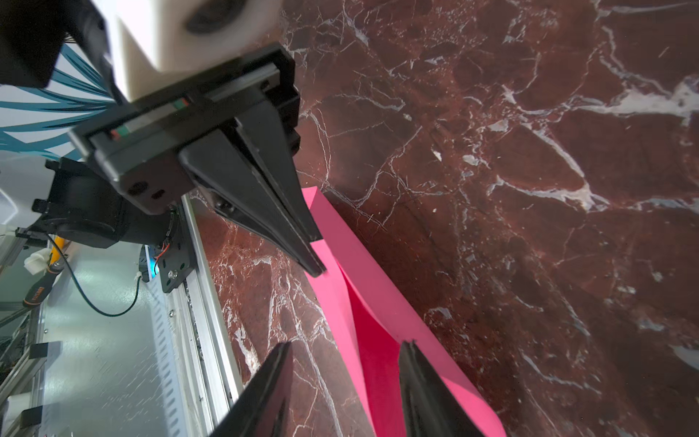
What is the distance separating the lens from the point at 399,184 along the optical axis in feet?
0.750

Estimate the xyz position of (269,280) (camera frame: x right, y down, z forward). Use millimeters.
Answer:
(-84, 69, 282)

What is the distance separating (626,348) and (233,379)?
12.93 inches

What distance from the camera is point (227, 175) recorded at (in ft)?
0.349

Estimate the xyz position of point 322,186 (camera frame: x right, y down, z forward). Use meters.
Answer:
(-0.023, -0.030, 0.274)

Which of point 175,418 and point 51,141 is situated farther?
point 51,141

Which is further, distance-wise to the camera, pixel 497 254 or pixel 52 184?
pixel 52 184

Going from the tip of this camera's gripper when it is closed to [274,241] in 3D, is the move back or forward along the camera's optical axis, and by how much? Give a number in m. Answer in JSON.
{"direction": "forward", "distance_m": 0.042}

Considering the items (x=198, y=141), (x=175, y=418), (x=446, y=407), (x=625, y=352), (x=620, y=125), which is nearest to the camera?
(x=446, y=407)

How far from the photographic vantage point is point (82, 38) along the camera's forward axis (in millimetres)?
128

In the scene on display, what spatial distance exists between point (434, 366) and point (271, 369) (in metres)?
0.084

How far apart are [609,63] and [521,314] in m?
0.174

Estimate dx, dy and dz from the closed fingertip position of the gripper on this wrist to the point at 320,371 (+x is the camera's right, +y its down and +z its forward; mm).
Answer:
(-21, 83, 130)

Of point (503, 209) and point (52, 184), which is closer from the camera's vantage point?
point (503, 209)

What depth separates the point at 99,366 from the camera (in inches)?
16.49

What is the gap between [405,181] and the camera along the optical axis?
22.6 cm

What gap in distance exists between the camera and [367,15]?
299mm

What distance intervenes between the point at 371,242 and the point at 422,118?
4.68 inches

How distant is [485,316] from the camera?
17.3 centimetres

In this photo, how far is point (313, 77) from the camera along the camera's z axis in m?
0.323

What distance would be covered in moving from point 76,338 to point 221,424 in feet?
2.258

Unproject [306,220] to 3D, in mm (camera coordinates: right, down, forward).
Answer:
(-18, 2, 120)

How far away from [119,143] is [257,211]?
5.6 cm

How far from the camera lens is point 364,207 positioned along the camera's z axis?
0.241 metres

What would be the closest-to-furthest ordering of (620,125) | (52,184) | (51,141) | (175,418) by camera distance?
(620,125)
(52,184)
(175,418)
(51,141)

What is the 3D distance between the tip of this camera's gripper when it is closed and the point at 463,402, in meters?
0.072

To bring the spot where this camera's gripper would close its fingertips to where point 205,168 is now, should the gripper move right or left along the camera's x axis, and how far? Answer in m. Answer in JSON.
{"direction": "left", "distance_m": 0.058}
